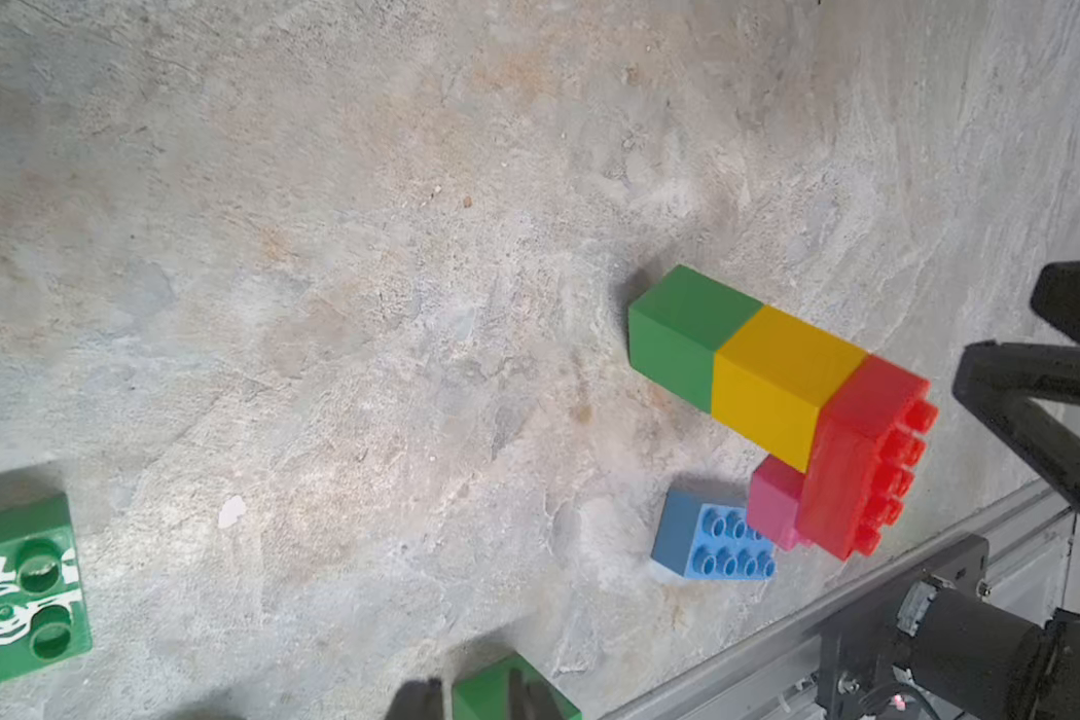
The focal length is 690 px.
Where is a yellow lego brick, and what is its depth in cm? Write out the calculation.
Position in the image: (784, 363)
Endpoints: (747, 438), (807, 324)
Size in pixels = √((807 − 747)² + (438 − 324)²) = 129 px
Real size ≈ 4.4 cm
Distance from the camera = focal length × real size / size in pixels = 690 × 4.4 / 129 = 23.5 cm
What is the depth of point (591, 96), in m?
0.250
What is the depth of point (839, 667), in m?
0.403
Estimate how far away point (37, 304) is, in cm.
16.5
